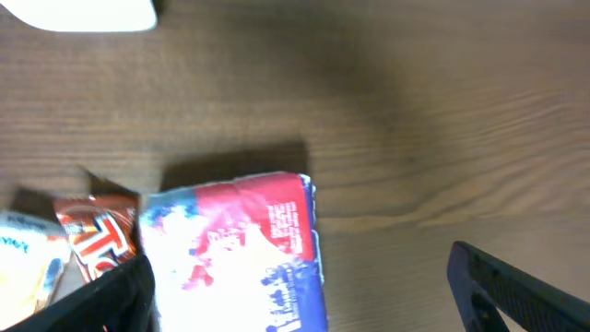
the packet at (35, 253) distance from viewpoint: 20 cm
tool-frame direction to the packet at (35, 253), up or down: down
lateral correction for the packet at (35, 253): left
